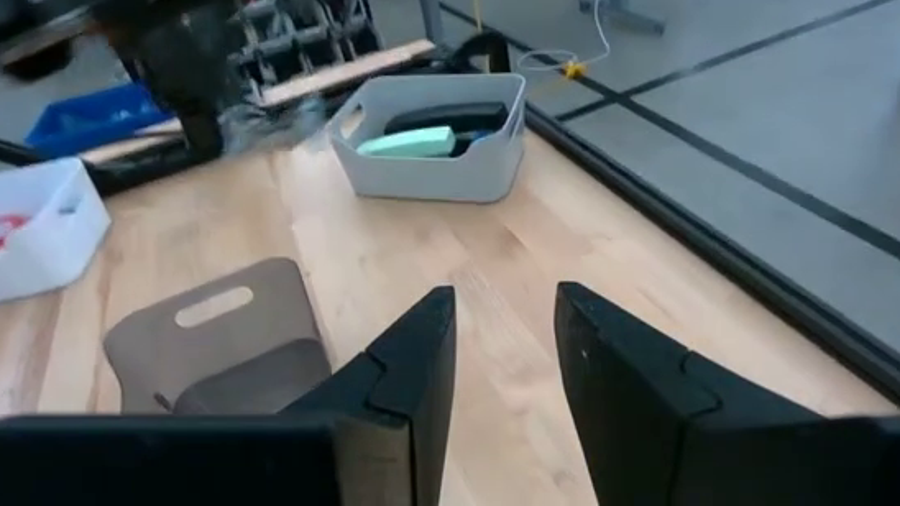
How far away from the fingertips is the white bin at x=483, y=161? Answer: Approx. 0.410 metres
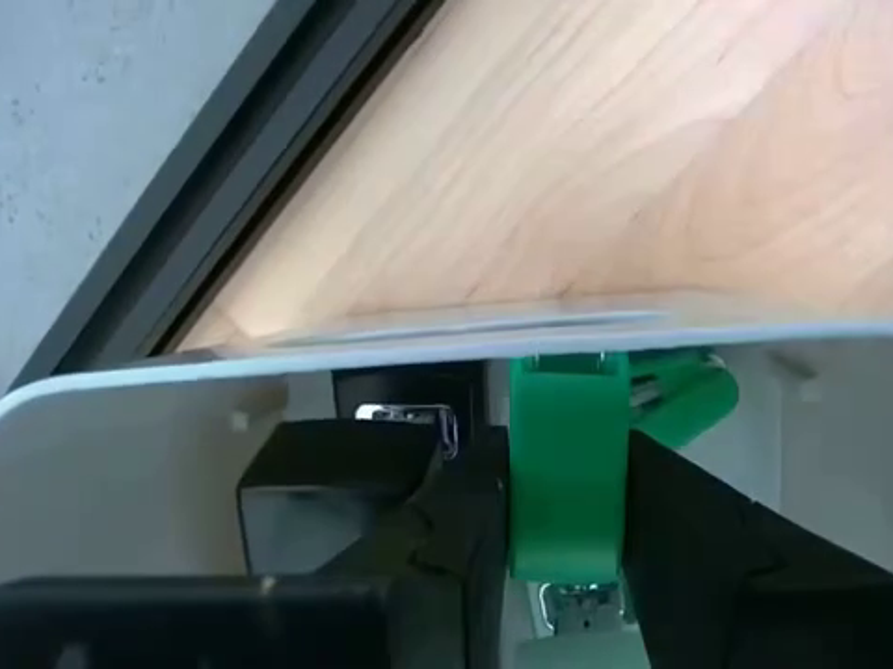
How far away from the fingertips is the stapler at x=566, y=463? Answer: Approx. 0.023 metres
